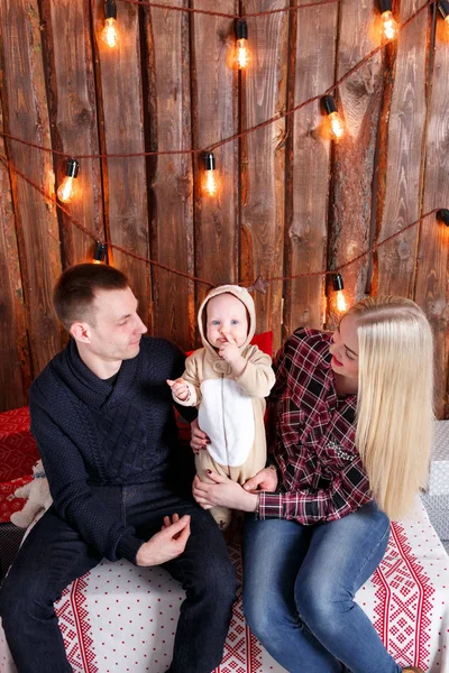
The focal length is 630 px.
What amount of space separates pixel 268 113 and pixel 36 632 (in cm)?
206

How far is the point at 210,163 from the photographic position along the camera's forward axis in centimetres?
257

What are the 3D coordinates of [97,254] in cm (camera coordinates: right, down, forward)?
(-54, -35, 268)

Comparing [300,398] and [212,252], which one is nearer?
[300,398]

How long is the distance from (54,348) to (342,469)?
4.97ft

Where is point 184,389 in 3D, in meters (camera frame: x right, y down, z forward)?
(-0.12, 0.16, 1.87)

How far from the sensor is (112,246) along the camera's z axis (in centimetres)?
272

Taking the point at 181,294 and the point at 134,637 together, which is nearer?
the point at 134,637

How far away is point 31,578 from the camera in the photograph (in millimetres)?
1801

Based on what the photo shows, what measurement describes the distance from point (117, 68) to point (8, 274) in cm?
98

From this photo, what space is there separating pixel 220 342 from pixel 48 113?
4.56ft

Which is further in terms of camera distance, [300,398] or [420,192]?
[420,192]

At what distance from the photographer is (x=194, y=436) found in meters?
1.96

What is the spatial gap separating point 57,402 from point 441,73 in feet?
6.60

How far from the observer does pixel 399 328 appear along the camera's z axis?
69.6 inches

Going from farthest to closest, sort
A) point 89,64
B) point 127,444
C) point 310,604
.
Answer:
point 89,64
point 127,444
point 310,604

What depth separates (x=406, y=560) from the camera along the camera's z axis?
195 centimetres

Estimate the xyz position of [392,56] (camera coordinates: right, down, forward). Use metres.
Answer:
(0.68, -1.14, 2.56)

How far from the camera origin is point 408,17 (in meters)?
2.53

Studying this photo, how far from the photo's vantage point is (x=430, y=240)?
279 centimetres

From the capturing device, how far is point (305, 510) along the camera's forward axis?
1932 mm

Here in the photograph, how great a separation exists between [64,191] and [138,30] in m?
0.70

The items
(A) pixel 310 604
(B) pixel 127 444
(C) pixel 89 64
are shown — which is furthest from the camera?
(C) pixel 89 64
